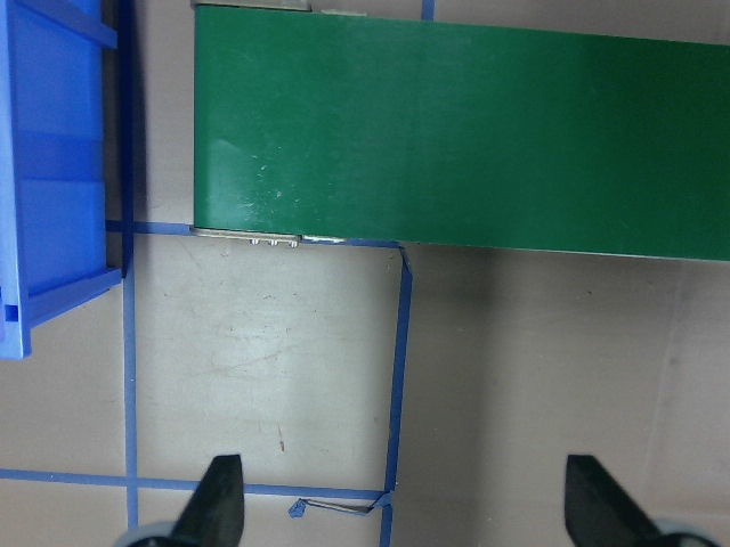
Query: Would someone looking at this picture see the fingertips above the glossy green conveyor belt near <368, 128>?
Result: No.
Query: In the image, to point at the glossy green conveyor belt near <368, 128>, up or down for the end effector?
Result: Up from the camera's view.
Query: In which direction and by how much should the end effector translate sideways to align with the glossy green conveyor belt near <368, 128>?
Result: Roughly 1.4 cm to the left.
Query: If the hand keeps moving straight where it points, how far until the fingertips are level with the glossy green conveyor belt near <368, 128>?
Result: Still 23.0 cm.
